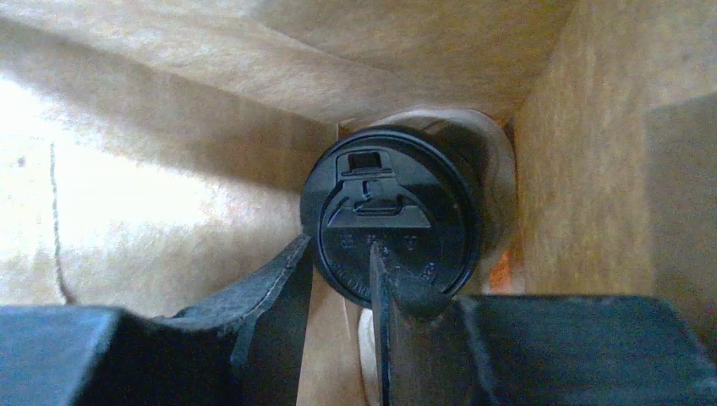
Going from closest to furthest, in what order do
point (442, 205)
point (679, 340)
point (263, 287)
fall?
point (679, 340)
point (263, 287)
point (442, 205)

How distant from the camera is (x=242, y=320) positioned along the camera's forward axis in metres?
0.068

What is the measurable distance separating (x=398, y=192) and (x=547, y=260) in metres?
0.055

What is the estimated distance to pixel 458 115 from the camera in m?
0.150

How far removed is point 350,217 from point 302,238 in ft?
0.069

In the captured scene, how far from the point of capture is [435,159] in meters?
0.133

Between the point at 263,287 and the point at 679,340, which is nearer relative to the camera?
the point at 679,340

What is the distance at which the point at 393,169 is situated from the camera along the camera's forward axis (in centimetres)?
13.5

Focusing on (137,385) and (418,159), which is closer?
(137,385)

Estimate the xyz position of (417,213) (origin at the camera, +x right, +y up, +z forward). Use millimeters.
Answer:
(23, -5, 135)

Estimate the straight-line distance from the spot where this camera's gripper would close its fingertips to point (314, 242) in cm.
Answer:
1.1

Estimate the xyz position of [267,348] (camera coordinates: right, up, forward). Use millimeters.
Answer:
(-19, -32, 80)

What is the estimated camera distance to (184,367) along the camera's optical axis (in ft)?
0.161

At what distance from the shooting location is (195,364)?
0.051 metres

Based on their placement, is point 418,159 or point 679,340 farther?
point 418,159

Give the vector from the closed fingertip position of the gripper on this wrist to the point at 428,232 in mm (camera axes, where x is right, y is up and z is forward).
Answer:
(33, 6, -15)

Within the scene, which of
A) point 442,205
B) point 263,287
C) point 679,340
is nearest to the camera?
point 679,340

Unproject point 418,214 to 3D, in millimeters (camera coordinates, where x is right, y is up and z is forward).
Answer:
(23, -5, 135)

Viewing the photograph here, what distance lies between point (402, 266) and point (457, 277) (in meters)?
0.036

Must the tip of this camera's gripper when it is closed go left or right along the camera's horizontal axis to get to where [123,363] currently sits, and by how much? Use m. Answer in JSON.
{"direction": "left", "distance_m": 0.018}

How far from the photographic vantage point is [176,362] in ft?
0.154

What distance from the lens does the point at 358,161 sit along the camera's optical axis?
5.65 inches

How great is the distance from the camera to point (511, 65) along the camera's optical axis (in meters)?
0.113

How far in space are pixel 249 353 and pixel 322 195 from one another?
8.5 centimetres

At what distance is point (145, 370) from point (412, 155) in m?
0.108

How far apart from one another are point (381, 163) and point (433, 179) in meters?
0.021
